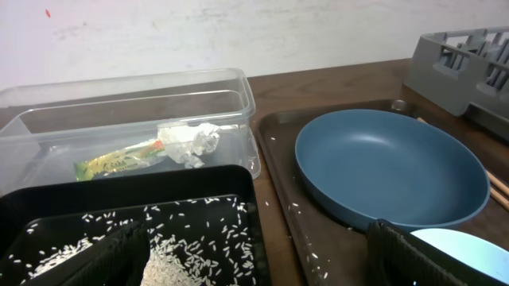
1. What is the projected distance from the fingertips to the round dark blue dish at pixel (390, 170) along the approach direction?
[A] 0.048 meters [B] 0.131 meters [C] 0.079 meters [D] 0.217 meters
D
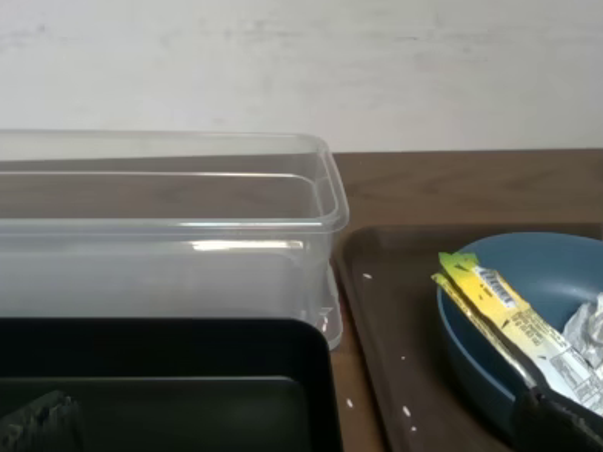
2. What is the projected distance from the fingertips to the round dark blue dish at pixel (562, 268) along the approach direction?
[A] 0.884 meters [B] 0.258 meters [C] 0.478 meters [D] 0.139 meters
B
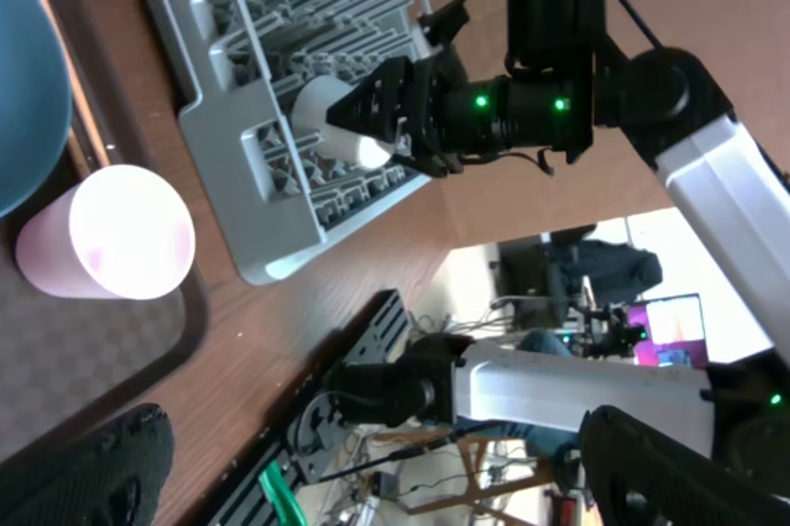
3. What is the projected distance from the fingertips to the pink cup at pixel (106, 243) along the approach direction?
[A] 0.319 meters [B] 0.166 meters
B
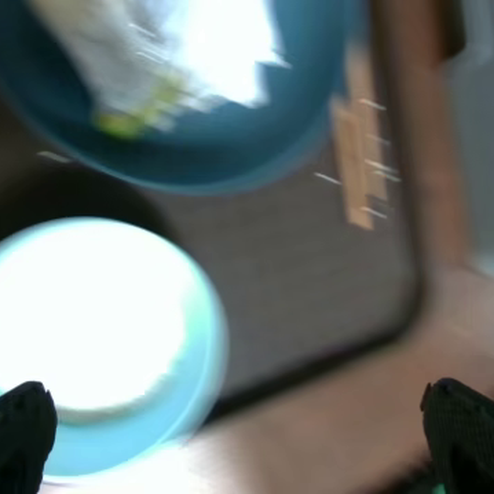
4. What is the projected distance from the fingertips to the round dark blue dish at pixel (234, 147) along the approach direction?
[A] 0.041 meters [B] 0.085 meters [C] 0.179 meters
C
